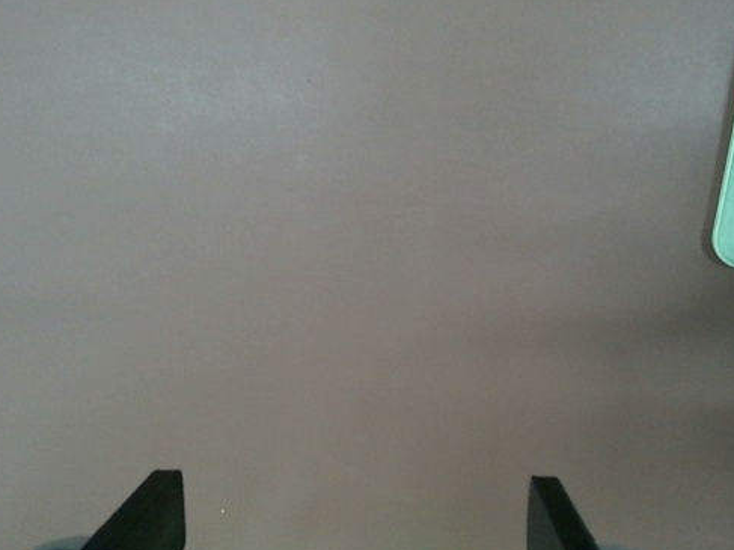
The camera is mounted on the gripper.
Q1. Which is the more distant of the spot at (281, 522) and the spot at (376, 5)? Tell me briefly.
A1. The spot at (281, 522) is farther.

Q2. Where along the depth axis is the spot at (184, 11), counting from the camera? Tell me briefly.
A2. Approximately 594 millimetres.

Q3. Estimate the distance from the camera to the spot at (633, 67). Tell me briefly.
A3. I'd estimate 571 millimetres.

Q4. At what distance from the camera does the spot at (26, 91) appear? Tell me briefly.
A4. Its depth is about 624 millimetres.

Q5. How far is the spot at (458, 190) from where the picture was taken? Tell me briefly.
A5. About 611 millimetres.

Q6. How far off is the spot at (520, 83) from whoever took this picture? Tell me briefly.
A6. 583 millimetres or so.

